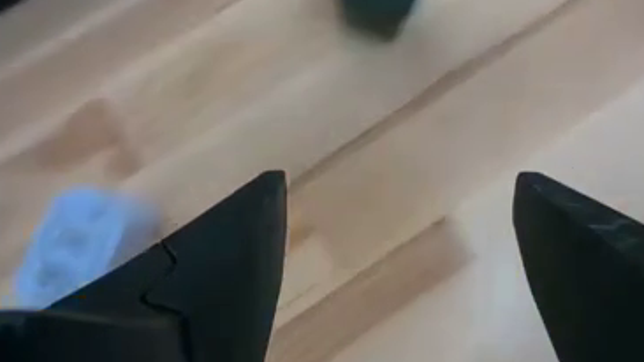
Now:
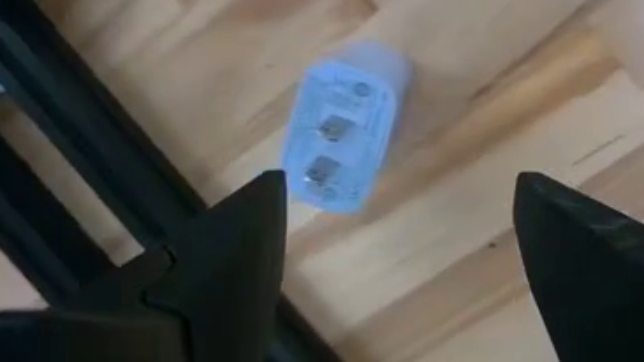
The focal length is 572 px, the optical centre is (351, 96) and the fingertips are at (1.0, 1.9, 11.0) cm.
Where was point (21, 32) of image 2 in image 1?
out of view
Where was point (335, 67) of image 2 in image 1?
[93, 195]
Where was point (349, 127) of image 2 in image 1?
[87, 241]
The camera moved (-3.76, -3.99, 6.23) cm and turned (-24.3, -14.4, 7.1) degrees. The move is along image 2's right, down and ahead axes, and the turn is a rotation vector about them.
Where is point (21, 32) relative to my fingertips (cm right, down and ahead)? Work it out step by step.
Same point in image 1: out of view, so can't triangulate
Estimated depth ≈ 20.4 cm
Right of the camera = (x - centre x) · depth / focal length = (21 - 351) · 20.4 / 572 = -11.8 cm
Down from the camera = (y - centre y) · depth / focal length = (32 - 96) · 20.4 / 572 = -2.3 cm
Offset = (right, down, depth) - fingertips = (-11.8, -2.3, 20.4) - (1.0, 1.9, 11.0) = (-12.8, -4.2, 9.4) cm
Between the fingers? no
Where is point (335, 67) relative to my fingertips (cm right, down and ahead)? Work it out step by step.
Same point in image 1: (93, 195)
Lens distortion: small
With the camera's turn undone = (93, 195) rotated by (24.3, 14.4, -7.1) degrees = (250, -30)
Shift in y = -30 - 67 = -97 px
Pixels from centre = -30 - 96 = -126 px
Depth = (focal length · move down - pixels from centre · move ahead) / shift = (572 · (-3.99) - (-126) · 6.23) / (-97) = (-2282.28 - (-784.98)) / (-97) = -1497.3 / (-97) = 15.4 cm
Right of the camera = (x - centre x) · depth / focal length = (335 - 351) · 15.4 / 572 = -0.4 cm
Down from the camera = (y - centre y) · depth / focal length = (67 - 96) · 15.4 / 572 = -0.8 cm
Offset = (right, down, depth) - fingertips = (-0.4, -0.8, 15.4) - (1.0, 1.9, 11.0) = (-1.4, -2.7, 4.4) cm
Between the fingers? no
